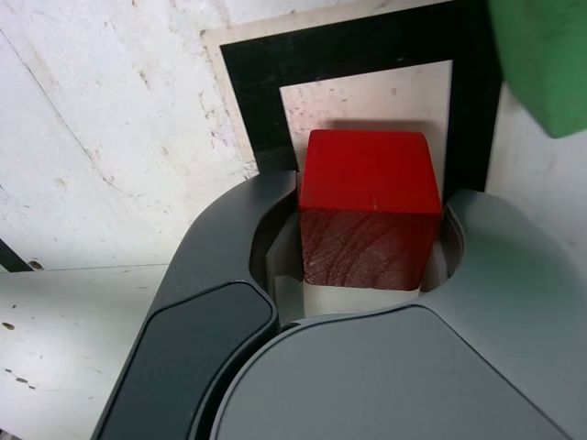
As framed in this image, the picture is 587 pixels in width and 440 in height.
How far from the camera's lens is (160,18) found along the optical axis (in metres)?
0.122

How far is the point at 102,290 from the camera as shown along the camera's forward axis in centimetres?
23.8

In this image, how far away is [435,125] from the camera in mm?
137

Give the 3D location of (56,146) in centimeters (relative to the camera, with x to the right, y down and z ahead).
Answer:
(-10.7, -3.4, 16.3)

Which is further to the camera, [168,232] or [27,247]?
[27,247]

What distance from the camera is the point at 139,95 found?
14.2cm

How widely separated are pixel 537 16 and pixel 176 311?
0.102 metres

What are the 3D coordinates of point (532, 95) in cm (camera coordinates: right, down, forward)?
(6.7, -3.5, 9.8)

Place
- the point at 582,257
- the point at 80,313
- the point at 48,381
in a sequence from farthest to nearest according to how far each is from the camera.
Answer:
the point at 48,381 > the point at 80,313 > the point at 582,257

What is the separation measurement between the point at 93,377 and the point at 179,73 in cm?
32.5

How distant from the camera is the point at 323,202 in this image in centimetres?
10.1

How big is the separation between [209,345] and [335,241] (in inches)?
2.07

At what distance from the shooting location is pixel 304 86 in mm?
133

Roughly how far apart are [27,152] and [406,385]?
19.0cm

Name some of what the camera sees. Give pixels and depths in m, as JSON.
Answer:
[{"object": "red cube", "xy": [369, 187], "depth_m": 0.104}]

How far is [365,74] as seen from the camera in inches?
5.02

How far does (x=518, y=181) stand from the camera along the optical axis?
15.0cm

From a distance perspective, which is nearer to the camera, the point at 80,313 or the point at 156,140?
the point at 156,140
